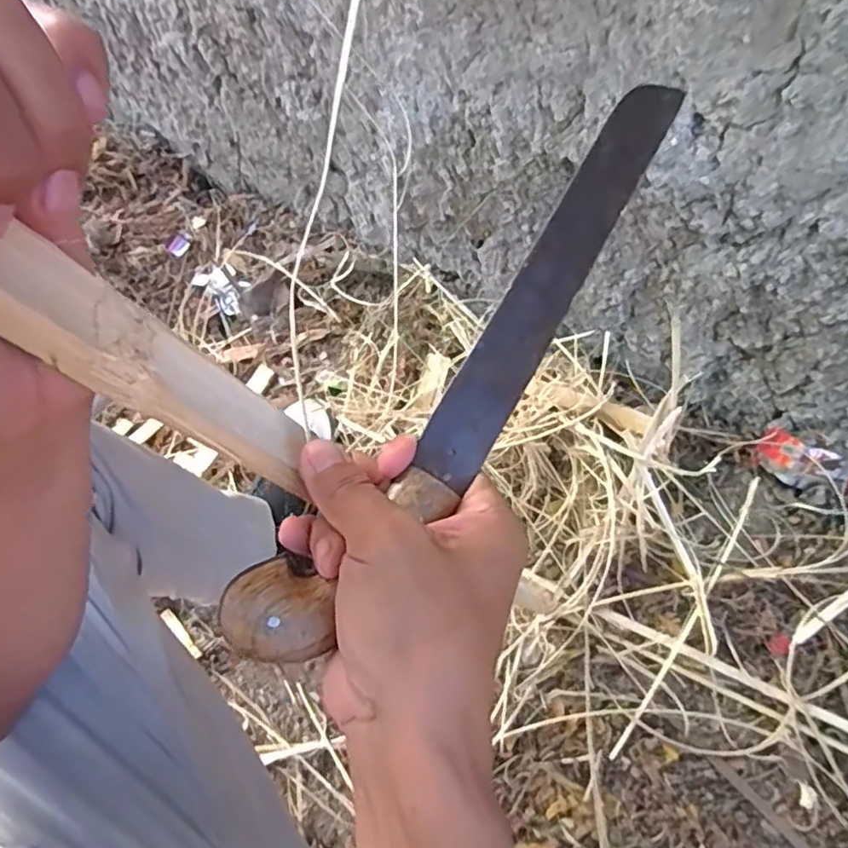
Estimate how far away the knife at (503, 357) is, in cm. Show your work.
Edges: (682, 95), (234, 652)
Real span parallel to the image plane ≈ 31.2 cm
Span in pixels = √((682 - 234)² + (652 - 95)²) = 715 px
Focal length ≈ 620 px
Distance = focal length × real span / span in pixels = 620 × 31.2 / 715 = 27.1 cm
